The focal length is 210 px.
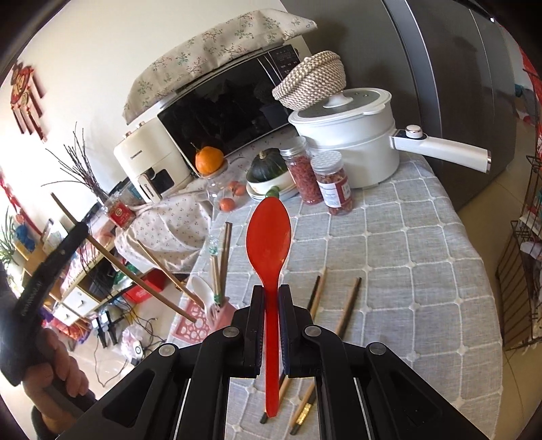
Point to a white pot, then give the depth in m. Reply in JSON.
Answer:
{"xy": [349, 149], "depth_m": 0.342}

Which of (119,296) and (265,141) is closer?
(265,141)

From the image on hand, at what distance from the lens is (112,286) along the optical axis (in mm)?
863

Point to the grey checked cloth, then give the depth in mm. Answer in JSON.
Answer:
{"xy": [406, 271], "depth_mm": 263}

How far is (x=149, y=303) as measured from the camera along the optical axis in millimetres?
1006

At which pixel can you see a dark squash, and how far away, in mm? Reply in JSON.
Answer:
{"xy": [264, 169], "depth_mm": 482}

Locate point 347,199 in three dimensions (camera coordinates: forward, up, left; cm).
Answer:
(37.3, 7.3, -14.1)

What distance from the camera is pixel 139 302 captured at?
1.037m

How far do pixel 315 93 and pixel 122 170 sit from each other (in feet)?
3.111

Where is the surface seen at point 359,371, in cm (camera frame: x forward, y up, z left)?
(6.3, -5.1, -3.4)

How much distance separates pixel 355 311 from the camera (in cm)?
26.6

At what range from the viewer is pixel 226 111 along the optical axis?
0.508 metres

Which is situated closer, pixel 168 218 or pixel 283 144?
pixel 283 144

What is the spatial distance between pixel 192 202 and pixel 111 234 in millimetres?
505

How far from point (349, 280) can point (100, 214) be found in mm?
1235

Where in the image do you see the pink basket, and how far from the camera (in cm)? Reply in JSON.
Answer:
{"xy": [188, 324], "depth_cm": 26.8}

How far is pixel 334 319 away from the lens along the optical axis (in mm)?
272

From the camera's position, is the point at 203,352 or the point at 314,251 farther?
the point at 314,251

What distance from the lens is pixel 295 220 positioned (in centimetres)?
44.7

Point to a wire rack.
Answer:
(518, 271)

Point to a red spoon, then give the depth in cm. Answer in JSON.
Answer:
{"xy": [268, 234], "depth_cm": 13.0}

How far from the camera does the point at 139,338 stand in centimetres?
80.2

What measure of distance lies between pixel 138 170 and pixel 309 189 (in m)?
0.584
